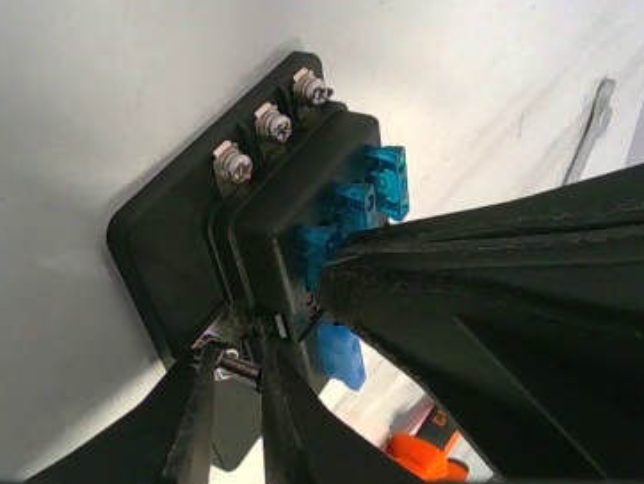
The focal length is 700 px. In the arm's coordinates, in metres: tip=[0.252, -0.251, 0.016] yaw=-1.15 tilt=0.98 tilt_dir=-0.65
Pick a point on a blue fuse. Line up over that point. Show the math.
Blue fuse: pixel (340, 349)
Where the gripper would land: (208, 355)
Error right in the image ≈ 0.022 m
Error up in the image ≈ -0.002 m
Image right, in the arm's axes = (cos(yaw), sin(yaw)) = (cos(-1.15), sin(-1.15)) = (0.408, -0.913)
Image up, in the arm's axes = (-sin(yaw), cos(yaw)) = (0.913, 0.408)
Move = error right · image right + error up · image up = 0.022 · (0.408, -0.913) + (-0.002) · (0.913, 0.408) = (0.007, -0.021) m
Target = tip + move = (0.252, -0.251) + (0.007, -0.021) = (0.259, -0.272) m
Length of the move = √(0.007² + (-0.021)²) = 0.022 m
Already lined up (within 0.02 m)? 0.022 ≥ 0.02, so no
